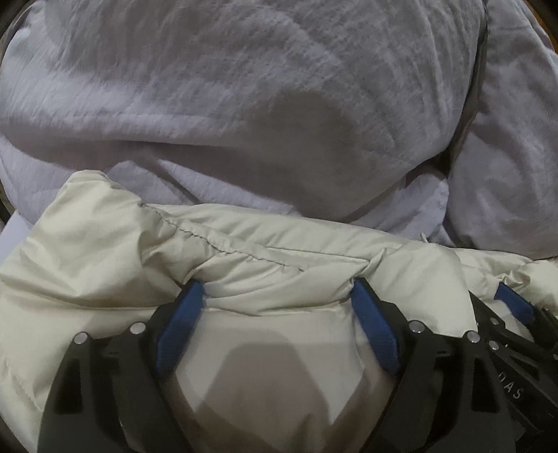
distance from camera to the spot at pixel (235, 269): 10 centimetres
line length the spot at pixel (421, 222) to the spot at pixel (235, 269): 15 centimetres
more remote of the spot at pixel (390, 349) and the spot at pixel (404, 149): the spot at pixel (404, 149)
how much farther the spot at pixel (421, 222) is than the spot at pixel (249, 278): 5 centimetres
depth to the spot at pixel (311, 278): 10 centimetres
